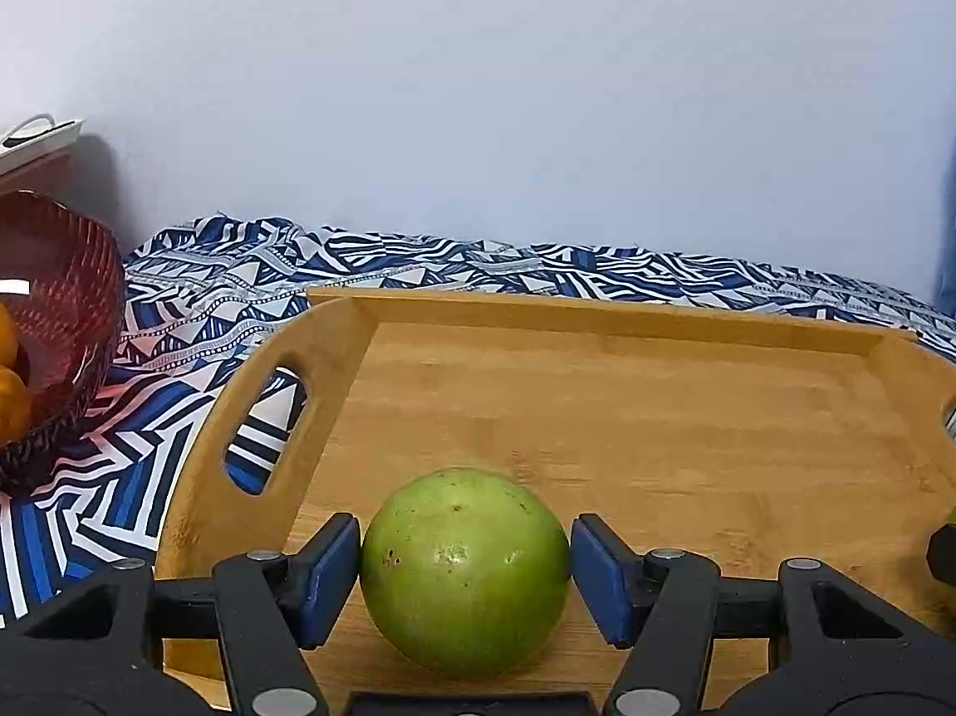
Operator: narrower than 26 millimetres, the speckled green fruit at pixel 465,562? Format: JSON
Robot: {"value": false}
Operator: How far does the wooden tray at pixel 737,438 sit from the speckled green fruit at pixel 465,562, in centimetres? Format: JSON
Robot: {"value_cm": 18.2}
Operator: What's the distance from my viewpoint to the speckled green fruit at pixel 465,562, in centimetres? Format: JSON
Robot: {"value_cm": 13.2}
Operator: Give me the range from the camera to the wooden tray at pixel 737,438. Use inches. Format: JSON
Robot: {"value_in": 10.4}
